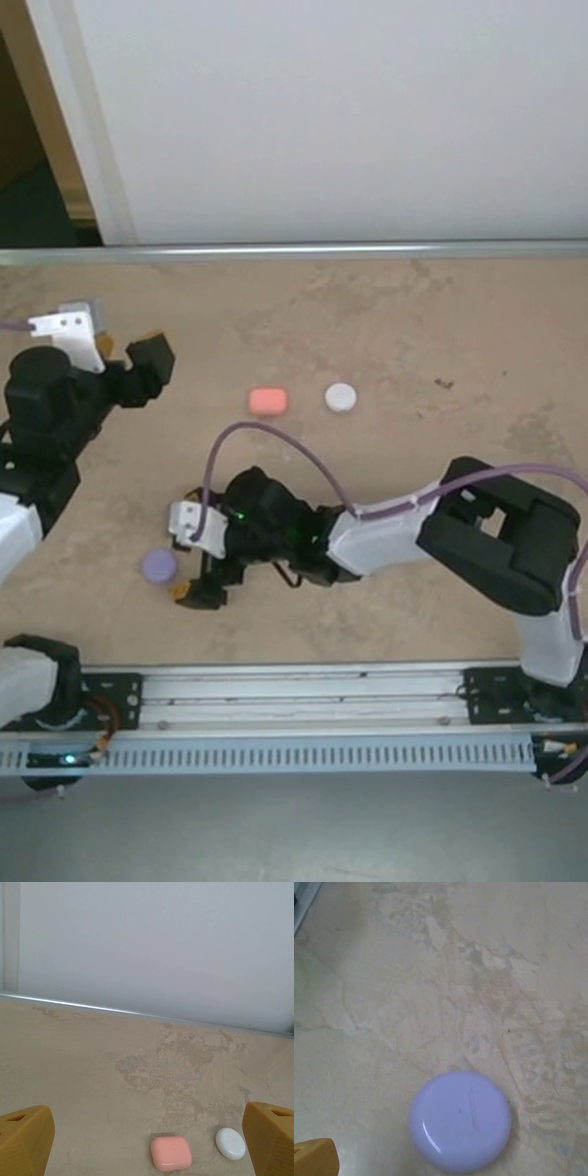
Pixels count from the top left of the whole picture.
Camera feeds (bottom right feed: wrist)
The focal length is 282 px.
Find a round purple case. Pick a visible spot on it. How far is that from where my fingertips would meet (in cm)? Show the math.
Where the fingertips would meet: at (477, 1152), depth: about 9.4 cm
Round purple case: at (459, 1121), depth: about 12.8 cm
Forward = object depth - fingertip depth = 12.8 - 9.4 = 3.4 cm
Right of the fingertips: about -0.8 cm
Down from the fingertips: about -0.2 cm
Straight-line distance = sqrt(forward^2 + right^2 + down^2) = sqrt(3.4^2 + (-0.8)^2 + (-0.2)^2) = 3.5 cm
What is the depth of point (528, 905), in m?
0.27
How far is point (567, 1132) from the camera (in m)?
0.15
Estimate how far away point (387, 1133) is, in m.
0.14
